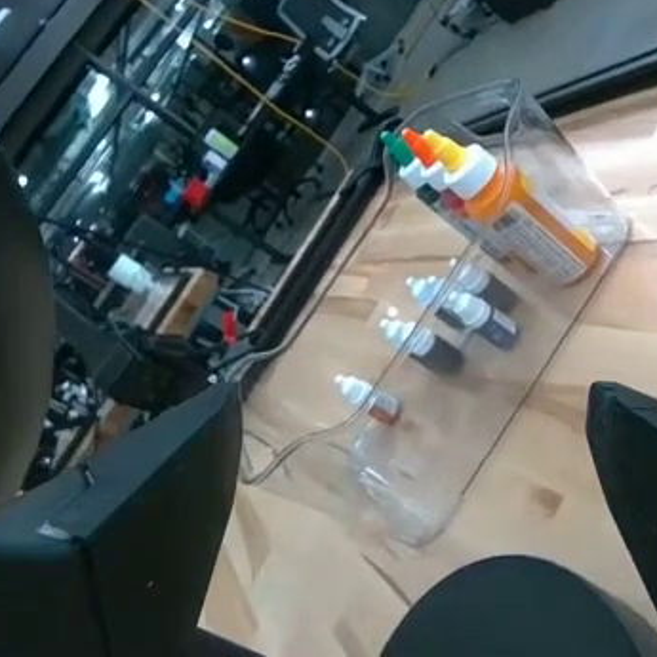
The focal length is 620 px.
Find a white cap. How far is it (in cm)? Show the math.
Pixel: (473, 178)
Endpoints: (455, 194), (487, 153)
Apparent span = sqrt((487 - 455)**2 + (194 - 153)**2) = 52 px
True span ~ 2.8 cm
Distance = focal length * true span / apparent span = 620 * 2.8 / 52 = 33.4 cm
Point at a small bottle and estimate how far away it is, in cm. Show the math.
Pixel: (431, 349)
Endpoints: (386, 320), (459, 369)
Apparent span = sqrt((459 - 386)**2 + (369 - 320)**2) = 88 px
True span ~ 5.8 cm
Distance = focal length * true span / apparent span = 620 * 5.8 / 88 = 40.9 cm
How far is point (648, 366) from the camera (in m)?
0.286
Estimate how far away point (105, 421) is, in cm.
166.3
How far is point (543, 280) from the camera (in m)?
0.366
